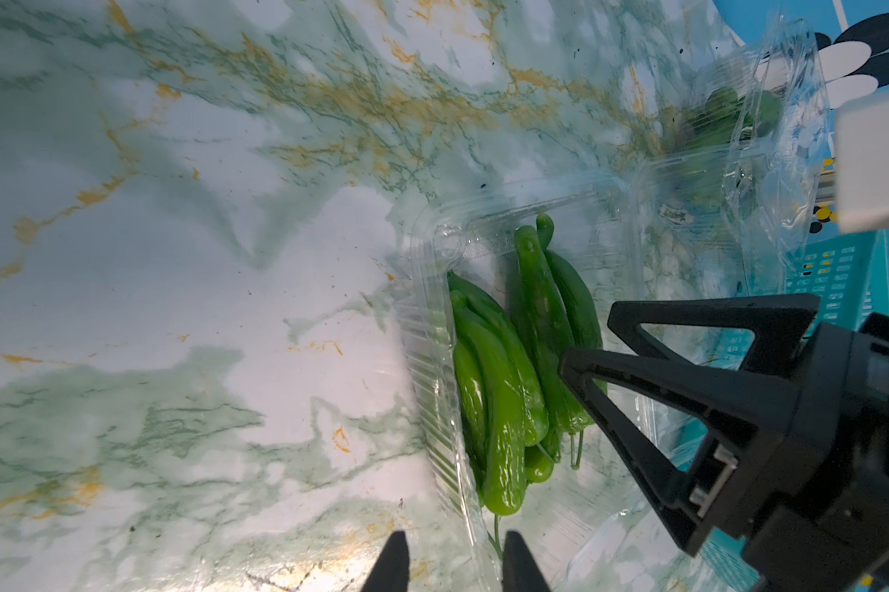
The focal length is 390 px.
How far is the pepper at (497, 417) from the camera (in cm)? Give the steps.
True span ~ 8.6 cm
Edge pixels: (482, 320), (513, 512)
Span in pixels = sqrt((513 - 482)**2 + (512 - 320)**2) = 194 px
Distance from the camera = focal length * true span / span in pixels = 390 * 8.6 / 194 = 17.3 cm
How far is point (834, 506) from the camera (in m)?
0.102
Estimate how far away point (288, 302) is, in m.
0.160
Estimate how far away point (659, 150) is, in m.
0.319
